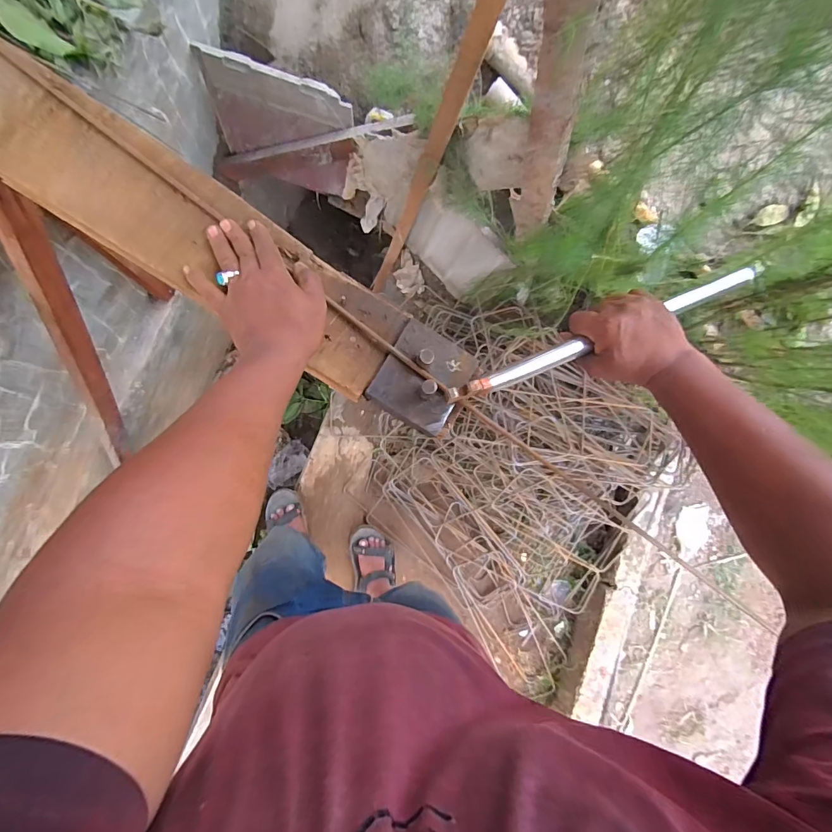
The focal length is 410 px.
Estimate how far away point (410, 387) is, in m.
0.419
